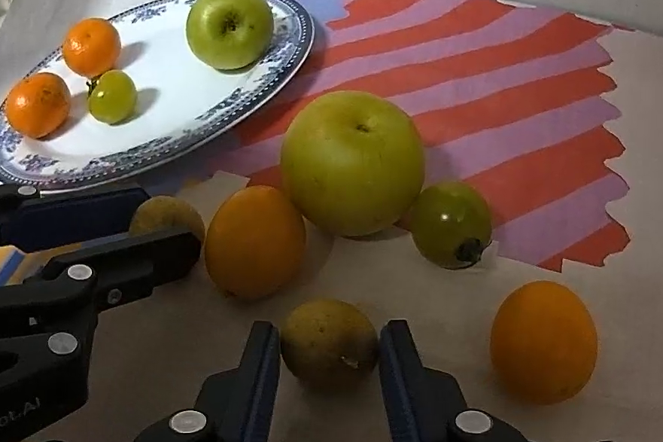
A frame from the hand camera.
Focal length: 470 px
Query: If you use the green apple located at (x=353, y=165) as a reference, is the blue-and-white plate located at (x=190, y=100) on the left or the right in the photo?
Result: left
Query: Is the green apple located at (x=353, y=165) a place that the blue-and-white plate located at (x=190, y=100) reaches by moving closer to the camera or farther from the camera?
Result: closer
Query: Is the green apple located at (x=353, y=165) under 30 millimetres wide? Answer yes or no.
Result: no
